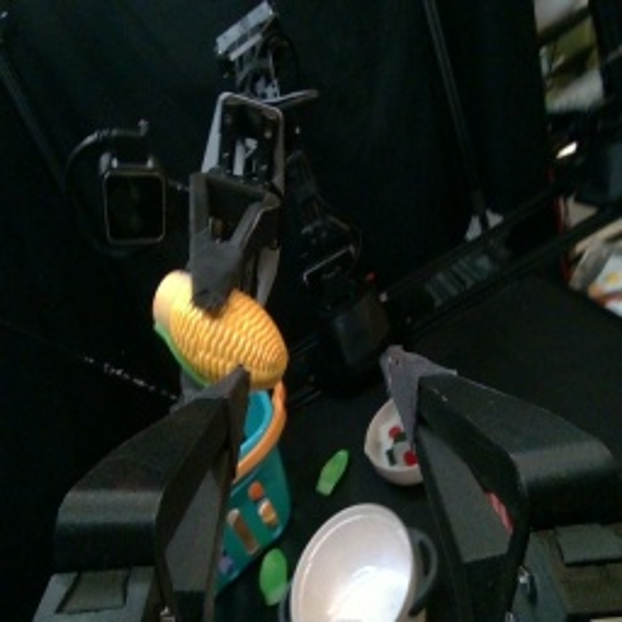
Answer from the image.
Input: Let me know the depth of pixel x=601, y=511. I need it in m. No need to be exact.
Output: 0.07 m
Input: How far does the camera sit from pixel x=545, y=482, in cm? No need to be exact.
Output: 7 cm
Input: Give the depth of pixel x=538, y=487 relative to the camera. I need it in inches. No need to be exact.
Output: 3 in
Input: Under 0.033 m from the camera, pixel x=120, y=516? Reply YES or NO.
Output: NO
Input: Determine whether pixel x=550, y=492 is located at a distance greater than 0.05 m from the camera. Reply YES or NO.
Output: YES
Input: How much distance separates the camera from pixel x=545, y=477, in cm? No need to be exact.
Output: 7 cm
